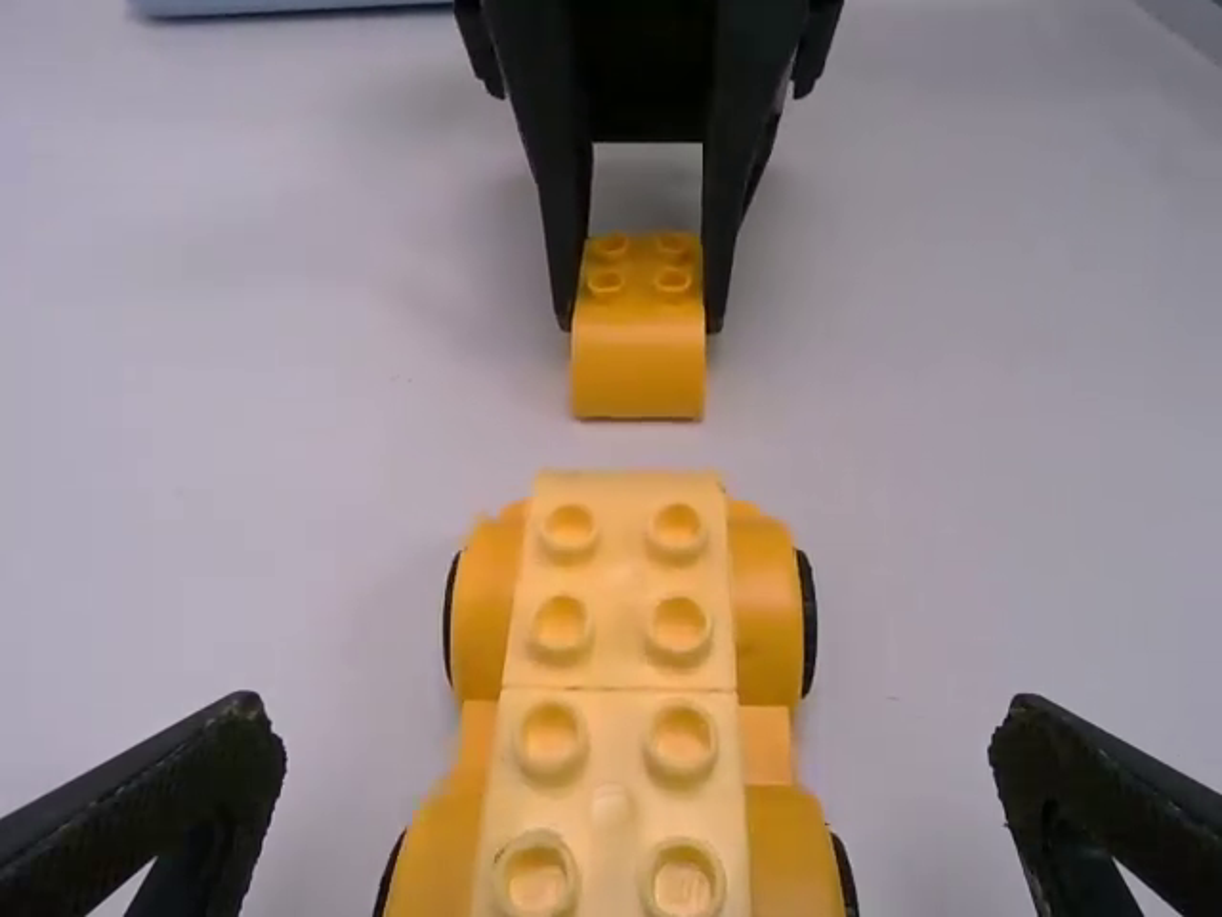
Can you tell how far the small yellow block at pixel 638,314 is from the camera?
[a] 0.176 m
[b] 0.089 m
a
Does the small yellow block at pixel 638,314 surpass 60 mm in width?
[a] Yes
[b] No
b
